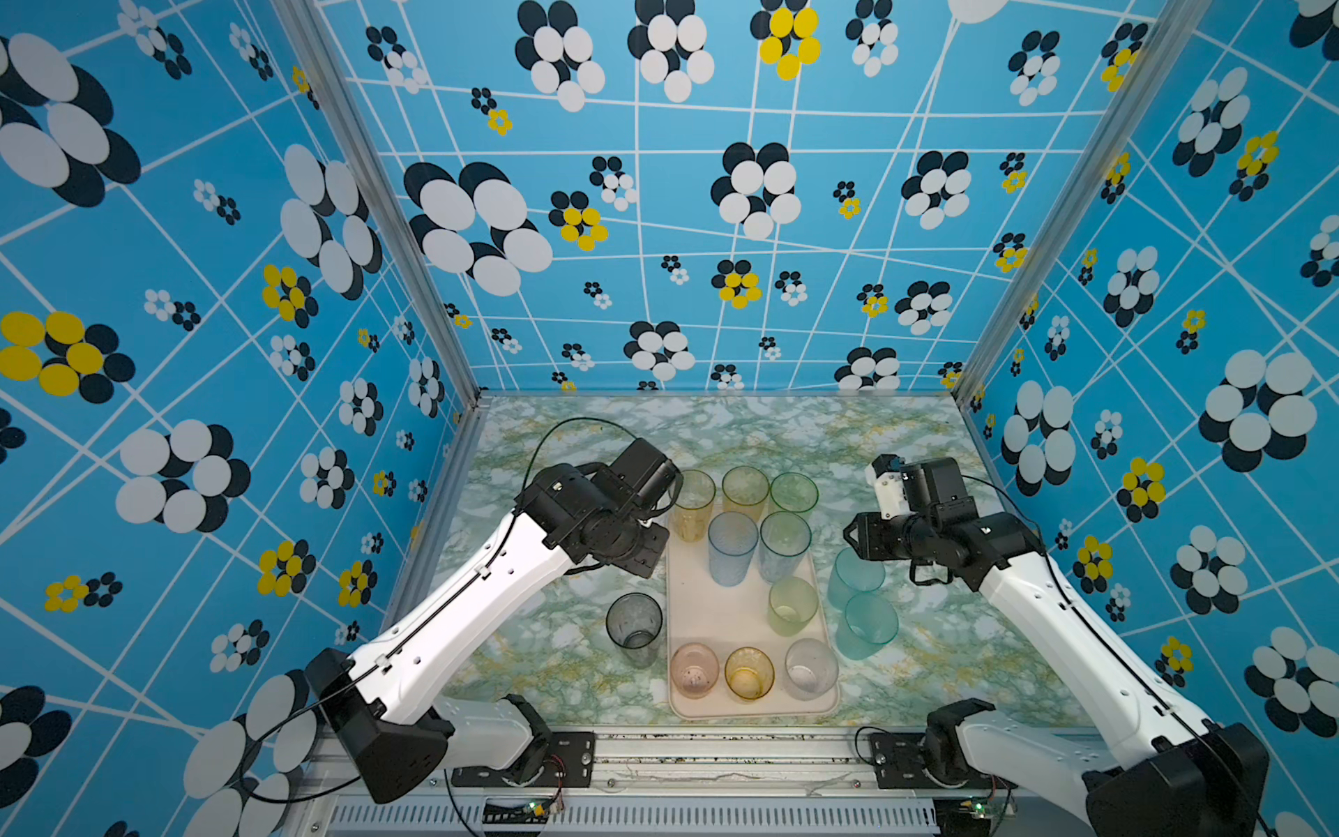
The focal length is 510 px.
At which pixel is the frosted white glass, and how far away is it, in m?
(810, 671), 0.825 m
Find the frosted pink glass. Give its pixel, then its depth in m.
(694, 667), 0.828 m
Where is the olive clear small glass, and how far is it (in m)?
(750, 674), 0.825 m
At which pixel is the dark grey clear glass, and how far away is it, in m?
(636, 632), 0.867 m
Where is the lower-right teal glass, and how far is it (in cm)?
(873, 624), 81.5 cm
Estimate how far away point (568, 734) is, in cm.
77.3
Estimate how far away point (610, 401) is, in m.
1.22
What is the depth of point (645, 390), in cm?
127.9
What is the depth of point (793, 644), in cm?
76.6
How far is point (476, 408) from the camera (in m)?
1.23
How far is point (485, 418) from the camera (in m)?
1.19
